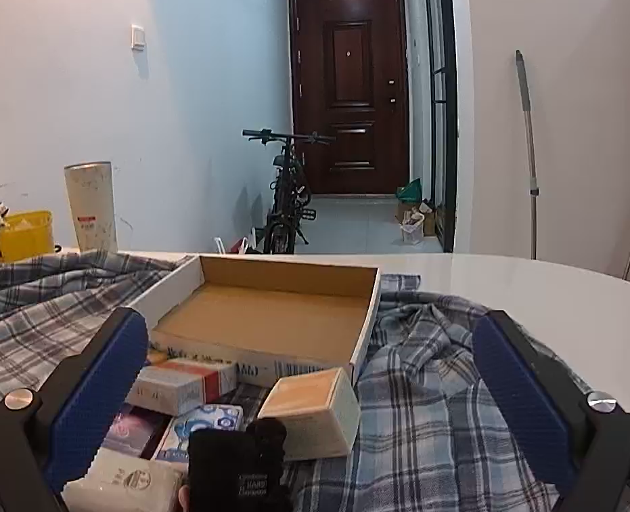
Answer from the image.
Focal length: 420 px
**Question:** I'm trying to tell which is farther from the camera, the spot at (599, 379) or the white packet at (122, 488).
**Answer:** spot at (599, 379)

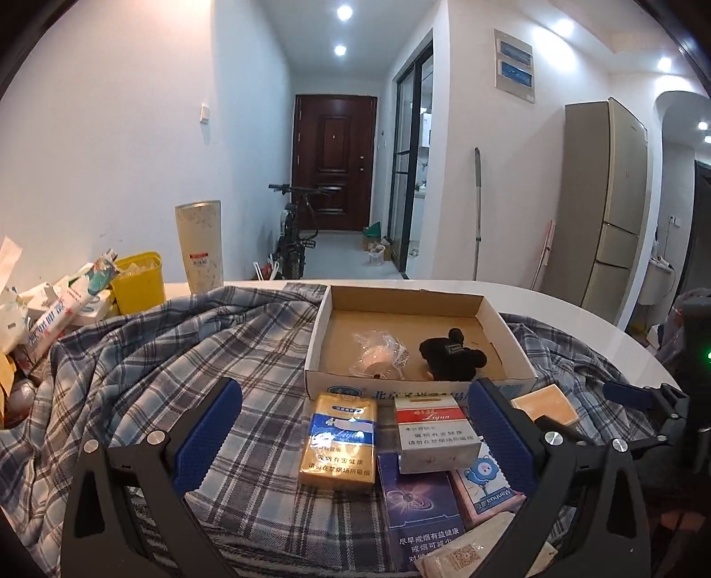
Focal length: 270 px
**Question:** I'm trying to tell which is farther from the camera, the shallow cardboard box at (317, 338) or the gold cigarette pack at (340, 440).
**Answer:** shallow cardboard box

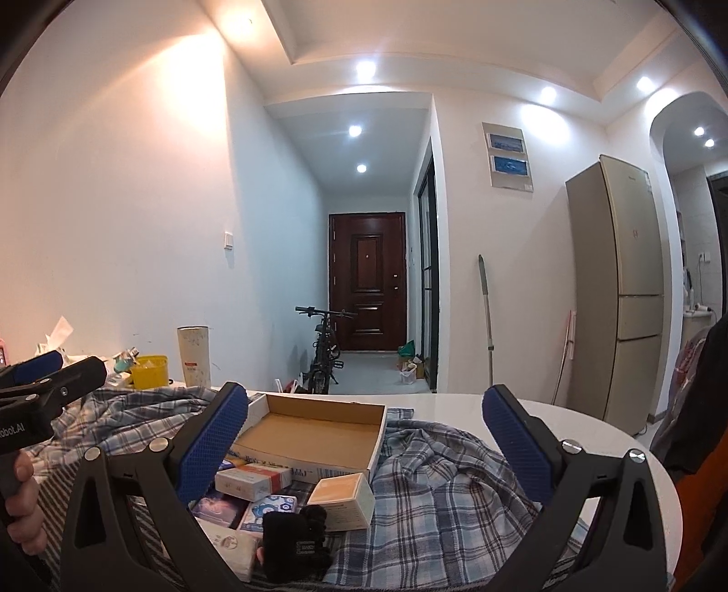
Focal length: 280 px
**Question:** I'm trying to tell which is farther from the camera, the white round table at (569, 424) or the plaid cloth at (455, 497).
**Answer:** white round table

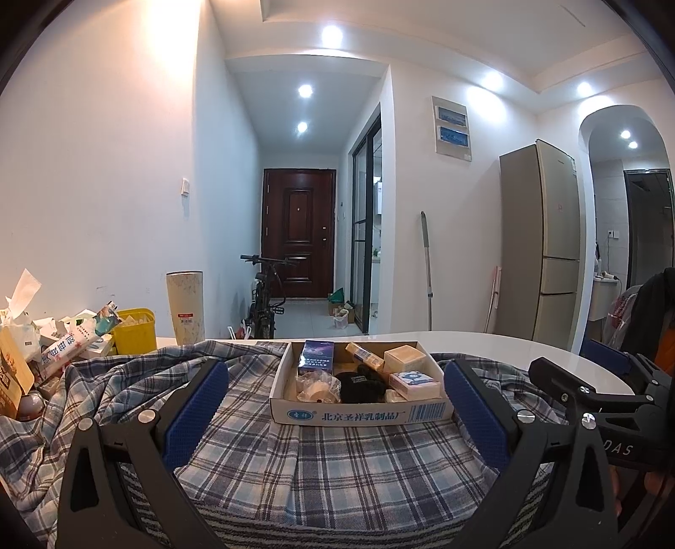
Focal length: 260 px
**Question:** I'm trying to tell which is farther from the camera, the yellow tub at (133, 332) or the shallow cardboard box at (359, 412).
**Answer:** yellow tub

